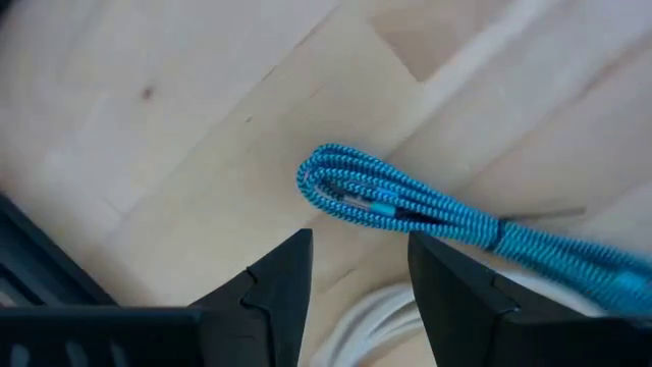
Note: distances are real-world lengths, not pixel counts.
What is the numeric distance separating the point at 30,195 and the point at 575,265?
0.261m

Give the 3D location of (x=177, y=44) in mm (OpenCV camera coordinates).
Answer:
(-66, -62, 142)

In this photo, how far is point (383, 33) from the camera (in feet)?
0.443

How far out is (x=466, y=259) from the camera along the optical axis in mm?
82

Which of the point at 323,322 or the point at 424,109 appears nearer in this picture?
the point at 424,109

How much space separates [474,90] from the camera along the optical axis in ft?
0.450

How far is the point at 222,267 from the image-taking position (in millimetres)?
165

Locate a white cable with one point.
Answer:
[372,312]

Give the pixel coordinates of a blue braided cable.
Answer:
(409, 207)

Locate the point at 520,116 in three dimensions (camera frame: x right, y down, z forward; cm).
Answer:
(8.1, -3.0, 13.8)

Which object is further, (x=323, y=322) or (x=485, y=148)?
(x=323, y=322)

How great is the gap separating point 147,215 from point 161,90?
0.200ft

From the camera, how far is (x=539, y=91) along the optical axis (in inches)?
5.33

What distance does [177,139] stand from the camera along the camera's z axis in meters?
0.152

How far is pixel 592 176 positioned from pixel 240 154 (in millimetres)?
155

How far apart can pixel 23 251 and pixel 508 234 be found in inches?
9.10

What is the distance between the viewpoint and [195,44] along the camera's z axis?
0.464ft

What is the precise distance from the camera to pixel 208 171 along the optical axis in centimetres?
15.4

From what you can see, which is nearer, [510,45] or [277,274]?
[277,274]
